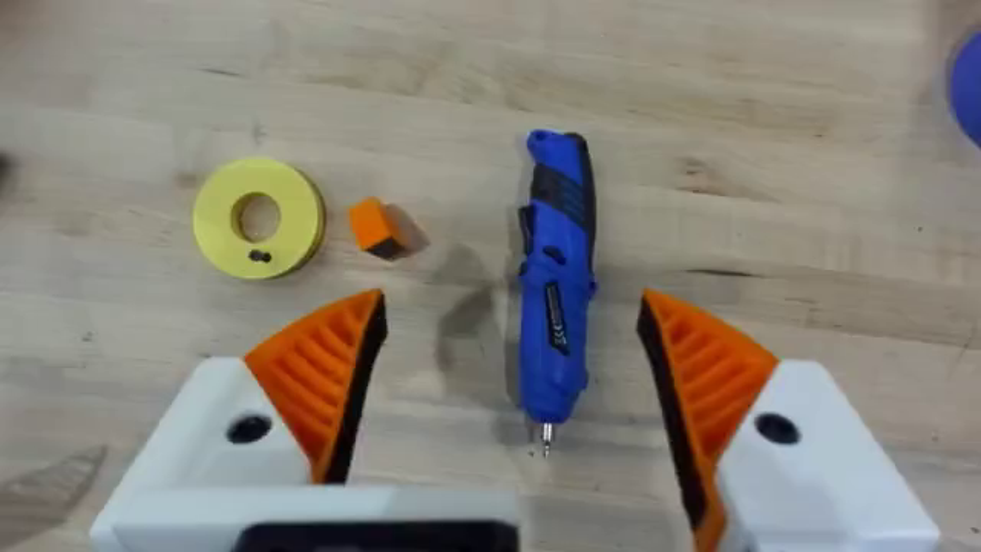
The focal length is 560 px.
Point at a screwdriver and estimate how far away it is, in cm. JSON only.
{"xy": [554, 269], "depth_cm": 38.4}
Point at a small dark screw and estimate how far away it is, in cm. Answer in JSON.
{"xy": [262, 256], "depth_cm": 39.7}
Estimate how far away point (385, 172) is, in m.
0.42
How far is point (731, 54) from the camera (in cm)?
43.7
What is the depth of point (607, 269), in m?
0.43
